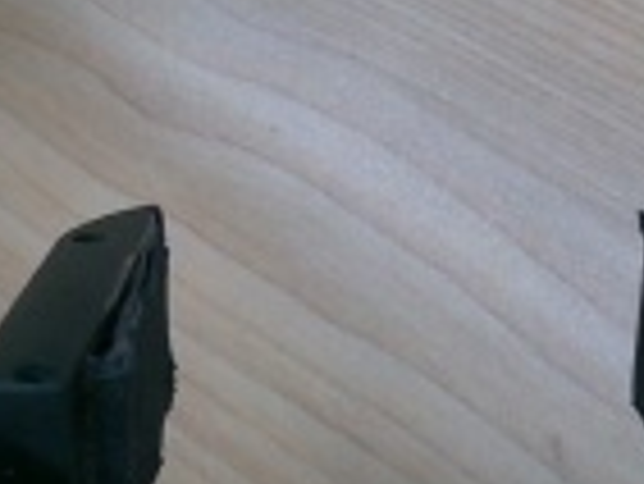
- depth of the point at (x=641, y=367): 10.2 cm
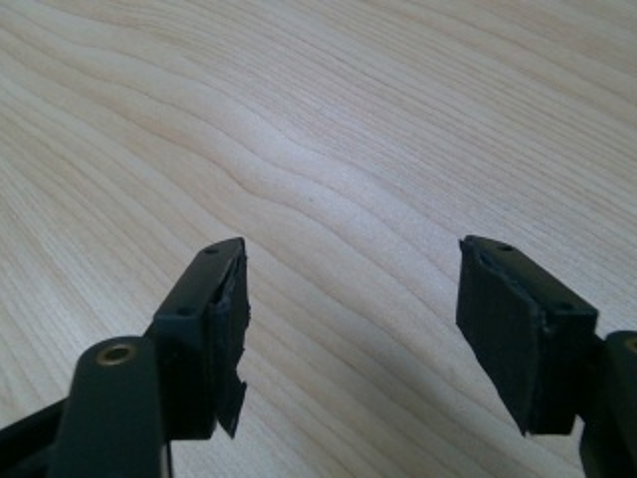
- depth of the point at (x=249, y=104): 18.2 cm
